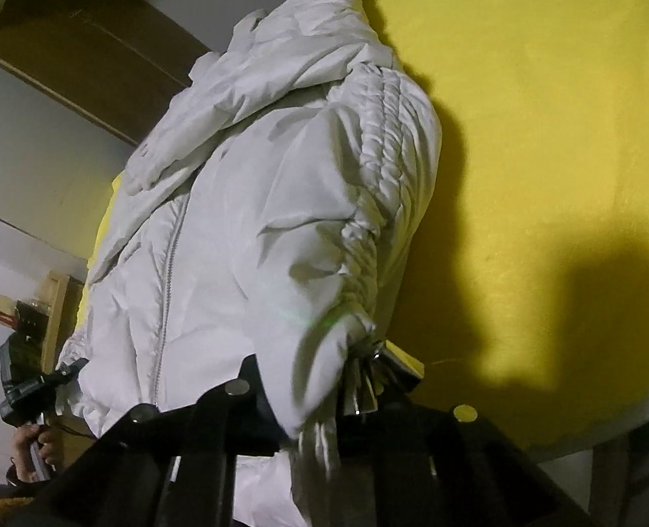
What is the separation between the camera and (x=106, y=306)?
1.088 ft

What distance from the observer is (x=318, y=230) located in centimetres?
10.6

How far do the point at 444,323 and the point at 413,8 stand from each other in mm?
317

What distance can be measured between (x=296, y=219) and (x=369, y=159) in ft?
0.150

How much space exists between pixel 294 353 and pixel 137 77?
1611mm

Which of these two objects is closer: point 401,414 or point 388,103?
point 401,414

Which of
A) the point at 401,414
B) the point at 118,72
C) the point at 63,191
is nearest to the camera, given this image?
the point at 401,414

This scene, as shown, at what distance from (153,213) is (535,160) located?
360 millimetres

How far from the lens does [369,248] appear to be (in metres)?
0.114

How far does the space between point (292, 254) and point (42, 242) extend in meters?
0.948

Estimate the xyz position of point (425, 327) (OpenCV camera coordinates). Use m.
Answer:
(0.046, 0.029, 0.134)

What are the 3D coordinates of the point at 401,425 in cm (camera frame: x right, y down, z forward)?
(2.0, 4.0, 6.7)

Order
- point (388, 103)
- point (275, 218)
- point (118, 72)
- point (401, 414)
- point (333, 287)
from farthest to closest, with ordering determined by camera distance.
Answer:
point (118, 72) > point (388, 103) > point (275, 218) > point (333, 287) > point (401, 414)

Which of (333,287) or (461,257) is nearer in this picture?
(333,287)

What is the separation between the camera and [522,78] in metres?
0.140

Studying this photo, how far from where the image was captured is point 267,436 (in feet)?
0.237

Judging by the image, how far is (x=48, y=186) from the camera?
65.7cm

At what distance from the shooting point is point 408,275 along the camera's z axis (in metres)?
0.149

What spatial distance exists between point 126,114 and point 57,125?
337 mm

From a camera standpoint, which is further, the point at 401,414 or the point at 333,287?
the point at 333,287

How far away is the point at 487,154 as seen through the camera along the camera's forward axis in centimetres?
14.2

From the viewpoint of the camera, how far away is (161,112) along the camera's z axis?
45.62 inches

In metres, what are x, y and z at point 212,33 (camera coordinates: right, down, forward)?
(-0.731, -1.592, 1.592)
